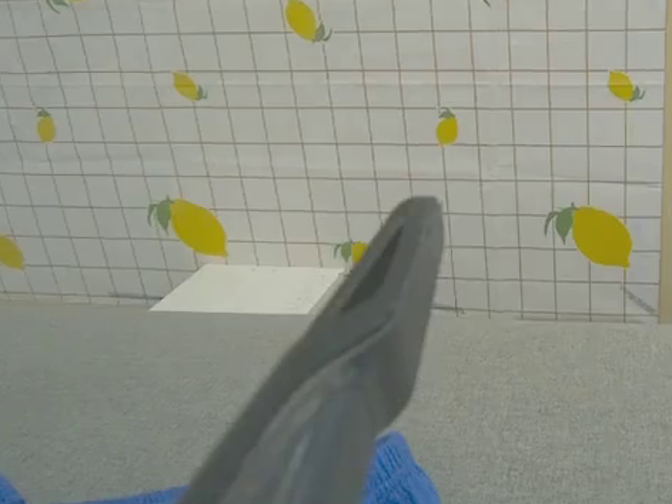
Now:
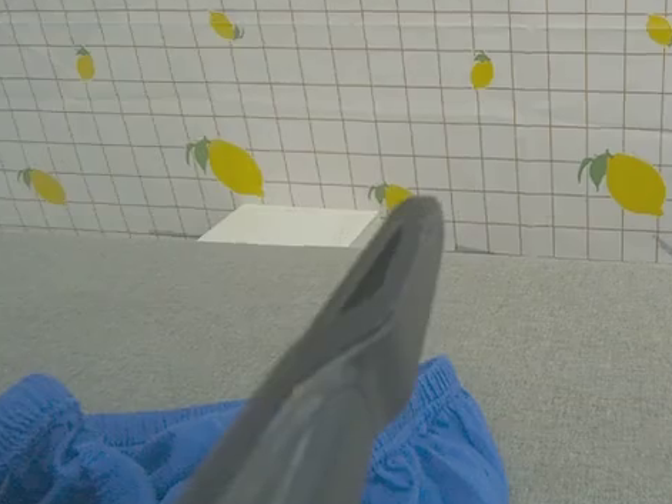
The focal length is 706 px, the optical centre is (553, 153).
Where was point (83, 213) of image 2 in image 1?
[41, 277]
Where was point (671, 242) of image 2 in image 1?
[638, 292]
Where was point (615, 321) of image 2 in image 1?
[573, 387]
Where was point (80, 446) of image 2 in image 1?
out of view
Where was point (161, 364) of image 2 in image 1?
[113, 445]
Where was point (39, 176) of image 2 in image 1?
out of view
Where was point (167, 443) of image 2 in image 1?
out of view
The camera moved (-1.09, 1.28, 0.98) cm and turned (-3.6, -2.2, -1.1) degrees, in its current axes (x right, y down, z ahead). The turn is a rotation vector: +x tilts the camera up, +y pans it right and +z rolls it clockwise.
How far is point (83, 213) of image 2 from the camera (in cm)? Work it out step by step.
Match in image 1: (41, 277)
Lens distortion: too large to triangulate
Estimated depth ≈ 113.2 cm
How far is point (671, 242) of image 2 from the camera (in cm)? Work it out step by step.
Match in image 1: (638, 292)
Lens distortion: small
Without the rotation = (638, 292) rotated by (3.6, 2.2, 1.1) degrees = (662, 249)
Parallax in x = 662 − 671 = -9 px, too small to triangulate
Estimated depth ≈ 96.9 cm
